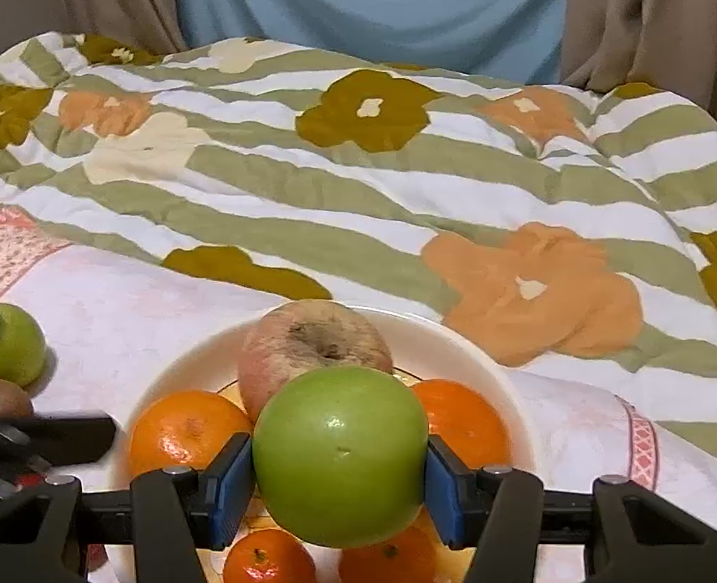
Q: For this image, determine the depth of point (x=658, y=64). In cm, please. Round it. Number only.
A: 90
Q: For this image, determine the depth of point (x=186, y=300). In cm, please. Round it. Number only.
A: 35
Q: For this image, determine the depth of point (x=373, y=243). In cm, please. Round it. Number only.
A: 67
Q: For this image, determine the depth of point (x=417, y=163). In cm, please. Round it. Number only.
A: 78
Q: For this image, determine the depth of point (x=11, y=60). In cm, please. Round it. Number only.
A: 109
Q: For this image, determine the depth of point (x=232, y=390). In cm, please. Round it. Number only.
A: 28
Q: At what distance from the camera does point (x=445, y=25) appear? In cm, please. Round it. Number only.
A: 129
